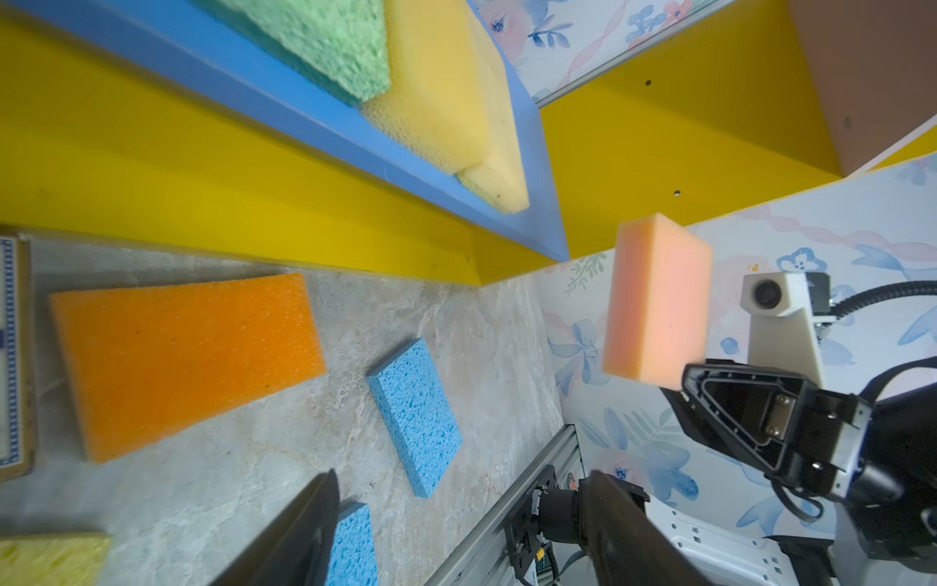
Question: Pushing the green sponge seen at column 327, row 37 away from the peach rectangular foam sponge seen at column 173, row 355: left or right, camera view?
Answer: right

Question: To widen the gap between the peach rectangular foam sponge seen at column 173, row 355 and the green sponge seen at column 327, row 37, which way in the picture should the peach rectangular foam sponge seen at column 173, row 355 be slid, right or left?
Answer: left

Question: If someone wants to set a spoon beside the blue sponge seen at column 405, row 383 on the side opposite the gripper, which side, left or right, in the camera's view should they use?
Answer: left

Question: If the gripper was sweeping leftward in the camera view to line up with the blue sponge seen at column 405, row 383 and stopped now, which describes its error, overshot or stopped short?
Answer: stopped short

